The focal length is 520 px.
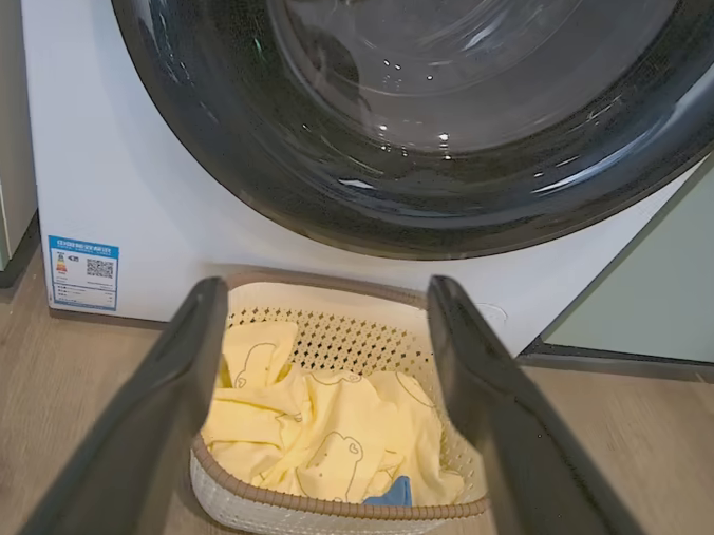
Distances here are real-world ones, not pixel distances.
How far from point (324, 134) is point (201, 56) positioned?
0.115m

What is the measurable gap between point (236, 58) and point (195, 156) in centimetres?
8.3

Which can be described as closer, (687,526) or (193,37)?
(193,37)

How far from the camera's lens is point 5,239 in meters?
0.492

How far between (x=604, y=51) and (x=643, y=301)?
0.378 m

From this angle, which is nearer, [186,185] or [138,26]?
[138,26]

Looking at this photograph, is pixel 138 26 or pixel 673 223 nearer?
pixel 138 26

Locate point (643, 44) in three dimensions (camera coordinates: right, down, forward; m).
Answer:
(0.214, -0.166, 0.380)

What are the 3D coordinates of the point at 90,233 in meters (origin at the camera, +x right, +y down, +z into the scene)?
(-0.261, -0.032, 0.492)

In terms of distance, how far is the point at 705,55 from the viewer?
1.217 feet

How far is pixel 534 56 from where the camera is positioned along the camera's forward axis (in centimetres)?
40.2

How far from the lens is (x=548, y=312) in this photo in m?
0.659

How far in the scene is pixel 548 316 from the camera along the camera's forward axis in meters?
0.663

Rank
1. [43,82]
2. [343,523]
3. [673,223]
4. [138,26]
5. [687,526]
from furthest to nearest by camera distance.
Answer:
[687,526], [673,223], [343,523], [43,82], [138,26]

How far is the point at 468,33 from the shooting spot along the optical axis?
390mm

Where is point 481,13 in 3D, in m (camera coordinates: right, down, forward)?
(0.094, -0.192, 0.379)

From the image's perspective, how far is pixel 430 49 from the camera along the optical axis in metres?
0.398

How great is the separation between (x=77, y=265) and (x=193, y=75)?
0.283m

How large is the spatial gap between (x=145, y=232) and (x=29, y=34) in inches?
8.11

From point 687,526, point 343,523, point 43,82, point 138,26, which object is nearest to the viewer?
point 138,26

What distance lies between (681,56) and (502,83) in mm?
128

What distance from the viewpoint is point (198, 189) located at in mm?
460

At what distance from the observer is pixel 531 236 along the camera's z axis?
0.478m
